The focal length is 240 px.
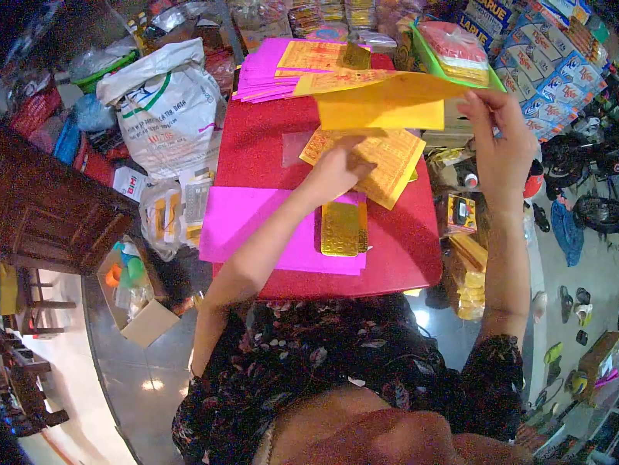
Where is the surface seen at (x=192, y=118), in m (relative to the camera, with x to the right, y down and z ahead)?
(-0.420, -0.403, 0.704)

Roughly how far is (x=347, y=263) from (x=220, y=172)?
1.045ft

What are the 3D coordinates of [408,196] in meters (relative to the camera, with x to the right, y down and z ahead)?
(0.190, -0.070, 0.428)

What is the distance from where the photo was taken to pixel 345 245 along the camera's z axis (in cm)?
40.2

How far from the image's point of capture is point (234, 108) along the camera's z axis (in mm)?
482

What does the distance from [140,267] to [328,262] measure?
0.97m

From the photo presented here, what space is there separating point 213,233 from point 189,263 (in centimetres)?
58.5

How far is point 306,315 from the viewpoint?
0.31 metres

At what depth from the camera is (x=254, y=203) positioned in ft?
1.46

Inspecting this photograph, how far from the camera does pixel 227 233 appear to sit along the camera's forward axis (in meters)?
0.43

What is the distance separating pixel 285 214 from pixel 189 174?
28.42 inches

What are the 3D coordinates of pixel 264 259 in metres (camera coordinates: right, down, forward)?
(-0.066, 0.039, 0.343)

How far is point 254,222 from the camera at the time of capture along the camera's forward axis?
1.445 ft

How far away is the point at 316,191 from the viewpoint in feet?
1.17

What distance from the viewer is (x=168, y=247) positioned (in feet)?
2.86

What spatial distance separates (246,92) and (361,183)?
1.105 ft

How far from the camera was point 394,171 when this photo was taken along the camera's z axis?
0.43 metres

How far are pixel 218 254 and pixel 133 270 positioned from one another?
0.83 metres
